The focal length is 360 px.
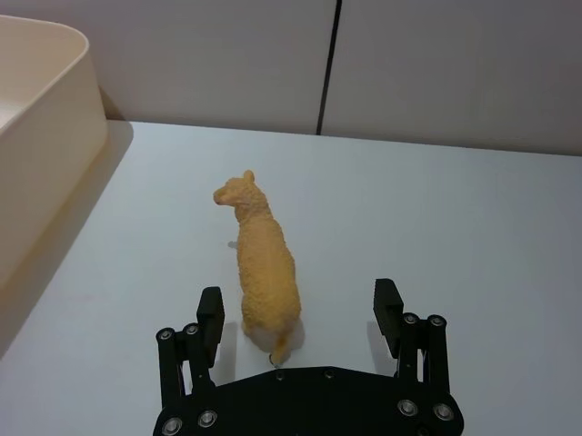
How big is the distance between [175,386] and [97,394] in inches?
2.63

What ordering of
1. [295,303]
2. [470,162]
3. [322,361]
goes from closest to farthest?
[295,303], [322,361], [470,162]

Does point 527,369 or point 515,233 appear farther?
point 515,233

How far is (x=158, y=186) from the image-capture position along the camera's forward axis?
0.882ft

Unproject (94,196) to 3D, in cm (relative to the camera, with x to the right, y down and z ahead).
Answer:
(-14.3, -1.5, 25.5)

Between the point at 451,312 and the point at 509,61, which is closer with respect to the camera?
the point at 451,312

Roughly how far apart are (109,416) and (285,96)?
0.882 ft

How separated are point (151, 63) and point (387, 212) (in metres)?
0.23

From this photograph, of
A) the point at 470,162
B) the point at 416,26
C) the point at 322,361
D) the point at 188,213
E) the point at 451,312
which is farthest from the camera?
the point at 470,162

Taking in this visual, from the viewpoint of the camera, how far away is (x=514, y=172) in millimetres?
325

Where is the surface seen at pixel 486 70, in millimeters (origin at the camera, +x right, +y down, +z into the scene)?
(167, -128, 307)

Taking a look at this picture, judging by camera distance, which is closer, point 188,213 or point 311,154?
point 188,213

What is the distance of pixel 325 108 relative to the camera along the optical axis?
1.085ft

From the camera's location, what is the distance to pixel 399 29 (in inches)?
11.11

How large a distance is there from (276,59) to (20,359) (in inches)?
10.51

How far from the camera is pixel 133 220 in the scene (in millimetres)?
244

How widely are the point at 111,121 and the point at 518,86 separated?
36.5cm

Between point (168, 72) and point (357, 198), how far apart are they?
0.19 metres

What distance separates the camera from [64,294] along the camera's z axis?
0.20 m

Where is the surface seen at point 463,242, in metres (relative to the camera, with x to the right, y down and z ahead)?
(0.123, 0.018, 0.256)

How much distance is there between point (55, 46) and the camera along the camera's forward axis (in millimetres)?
272

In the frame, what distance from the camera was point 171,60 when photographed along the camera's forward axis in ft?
0.98

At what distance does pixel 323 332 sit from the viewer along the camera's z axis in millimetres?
199
